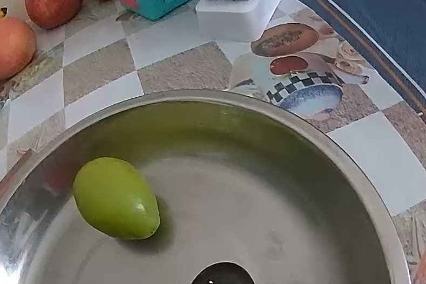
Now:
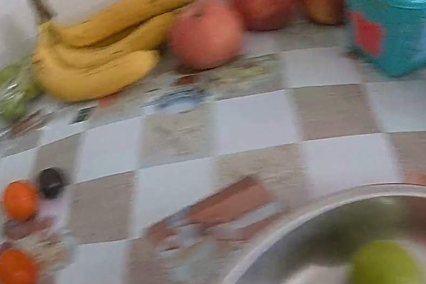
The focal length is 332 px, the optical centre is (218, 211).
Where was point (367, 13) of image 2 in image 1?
out of view
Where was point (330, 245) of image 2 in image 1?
[70, 183]
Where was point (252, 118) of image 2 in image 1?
[35, 103]
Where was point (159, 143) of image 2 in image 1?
out of view
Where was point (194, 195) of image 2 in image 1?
out of view
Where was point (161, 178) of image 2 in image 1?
out of view
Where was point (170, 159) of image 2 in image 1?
out of view
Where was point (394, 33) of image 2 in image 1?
out of view
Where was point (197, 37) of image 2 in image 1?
out of view
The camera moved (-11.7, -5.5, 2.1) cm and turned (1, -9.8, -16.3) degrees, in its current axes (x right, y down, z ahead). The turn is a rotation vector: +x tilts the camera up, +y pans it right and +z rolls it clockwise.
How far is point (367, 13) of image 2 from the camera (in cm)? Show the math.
In image 1: out of view, so can't triangulate
Depth by eye ≈ 22.1 cm
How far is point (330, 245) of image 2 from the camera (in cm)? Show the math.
In image 1: (70, 183)
Lens distortion: too large to triangulate
Depth by eye ≈ 18.6 cm
